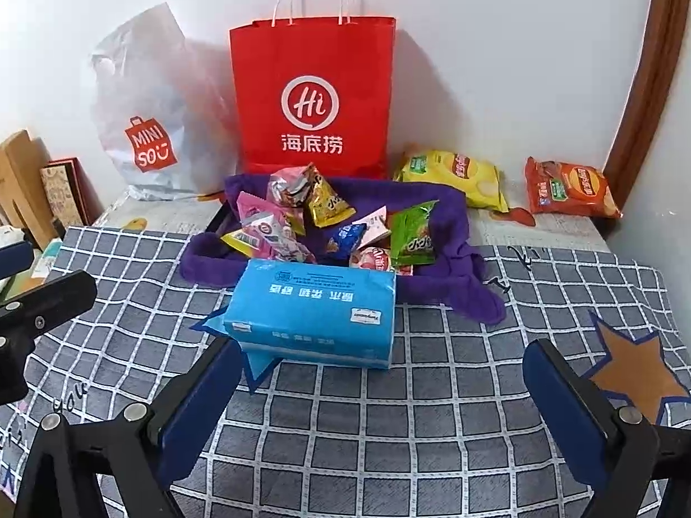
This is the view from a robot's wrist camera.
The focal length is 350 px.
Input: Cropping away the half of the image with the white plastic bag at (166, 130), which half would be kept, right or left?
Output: right
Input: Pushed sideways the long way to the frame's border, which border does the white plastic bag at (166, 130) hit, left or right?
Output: right
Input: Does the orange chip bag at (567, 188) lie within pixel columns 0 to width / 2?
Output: no
